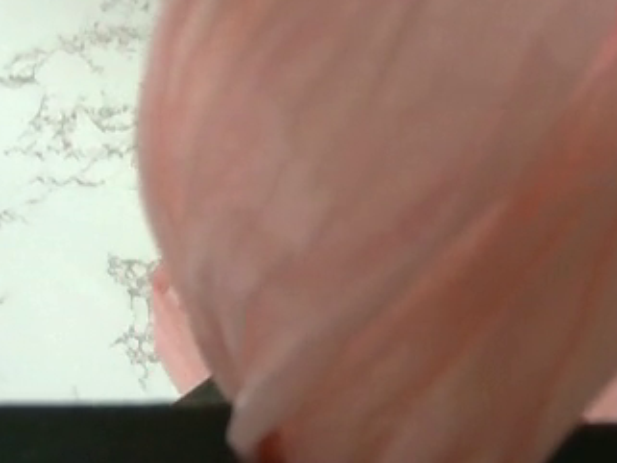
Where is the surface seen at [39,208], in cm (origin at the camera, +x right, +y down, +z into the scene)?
(-17.9, -1.6, 51.3)

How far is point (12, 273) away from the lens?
52.6 cm

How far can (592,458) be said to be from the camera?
1.31 inches

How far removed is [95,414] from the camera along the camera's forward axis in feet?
0.114

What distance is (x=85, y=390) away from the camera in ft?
1.612

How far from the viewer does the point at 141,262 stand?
18.40 inches

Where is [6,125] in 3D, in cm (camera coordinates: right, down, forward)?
(-21.0, -7.4, 53.1)

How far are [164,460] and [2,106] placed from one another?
0.550m

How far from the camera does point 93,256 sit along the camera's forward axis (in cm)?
48.8

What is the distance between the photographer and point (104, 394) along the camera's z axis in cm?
48.2

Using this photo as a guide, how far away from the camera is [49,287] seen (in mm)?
508

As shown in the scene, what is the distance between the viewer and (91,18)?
489mm

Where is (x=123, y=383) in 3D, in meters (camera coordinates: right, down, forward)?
(-0.112, 0.092, 0.475)
